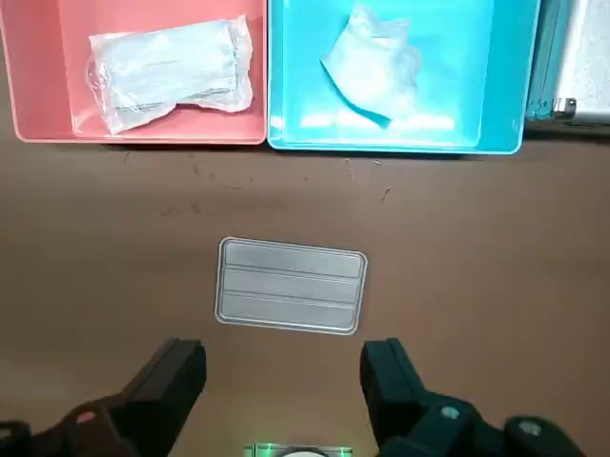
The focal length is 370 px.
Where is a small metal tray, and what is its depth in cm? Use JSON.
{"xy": [274, 285], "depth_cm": 60.5}
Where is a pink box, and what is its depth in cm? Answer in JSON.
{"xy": [45, 32], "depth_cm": 50.1}
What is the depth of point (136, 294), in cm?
61.4
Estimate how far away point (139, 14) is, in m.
0.528
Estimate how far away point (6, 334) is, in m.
0.631
